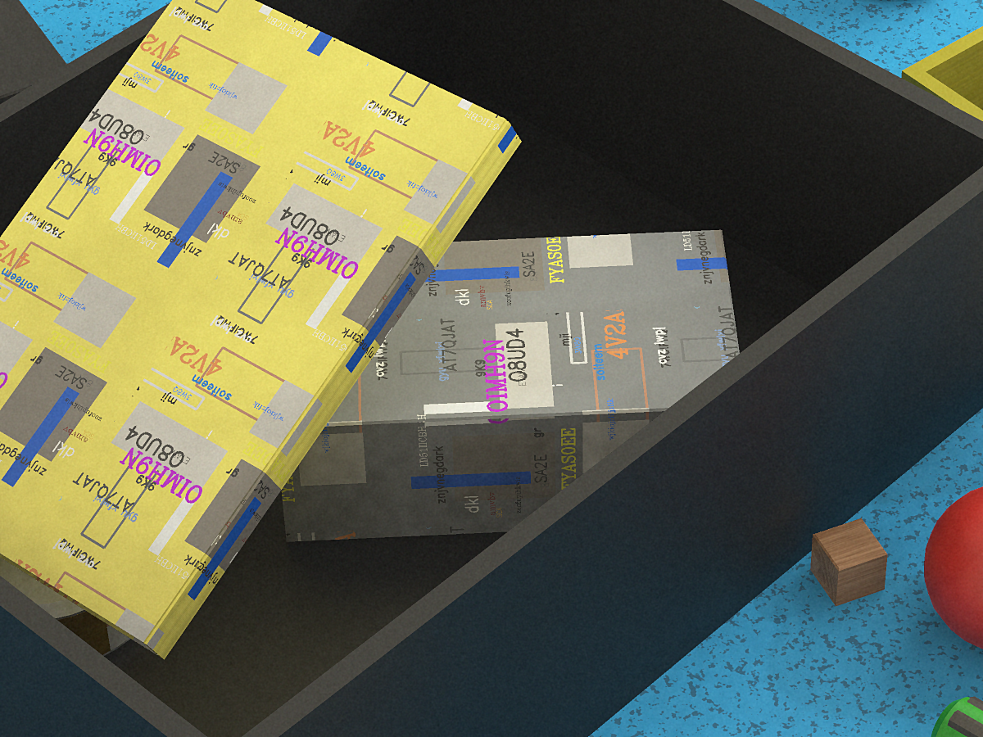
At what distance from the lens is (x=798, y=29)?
3.960 ft

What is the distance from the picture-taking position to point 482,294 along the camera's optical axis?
46.71 inches

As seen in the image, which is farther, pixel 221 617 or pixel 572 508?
pixel 221 617

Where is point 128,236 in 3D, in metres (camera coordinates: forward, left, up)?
(1.134, 0.130, 0.047)

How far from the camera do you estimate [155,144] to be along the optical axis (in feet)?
3.766

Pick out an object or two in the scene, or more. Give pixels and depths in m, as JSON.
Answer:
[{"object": "cube", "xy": [849, 562], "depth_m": 1.142}]

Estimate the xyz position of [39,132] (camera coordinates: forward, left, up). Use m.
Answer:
(1.196, 0.170, 0.089)

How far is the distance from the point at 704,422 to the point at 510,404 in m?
0.102

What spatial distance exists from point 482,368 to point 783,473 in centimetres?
11.8

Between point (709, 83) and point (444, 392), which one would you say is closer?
point (444, 392)

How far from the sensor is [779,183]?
49.44 inches

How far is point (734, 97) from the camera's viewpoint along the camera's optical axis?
1.248 meters

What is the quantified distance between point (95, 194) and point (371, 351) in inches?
5.01

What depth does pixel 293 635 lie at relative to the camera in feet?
3.758

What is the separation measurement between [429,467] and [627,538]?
11.6 cm

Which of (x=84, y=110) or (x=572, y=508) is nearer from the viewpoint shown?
(x=572, y=508)

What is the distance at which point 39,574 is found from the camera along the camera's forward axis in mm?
1085

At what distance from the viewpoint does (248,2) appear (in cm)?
116.2
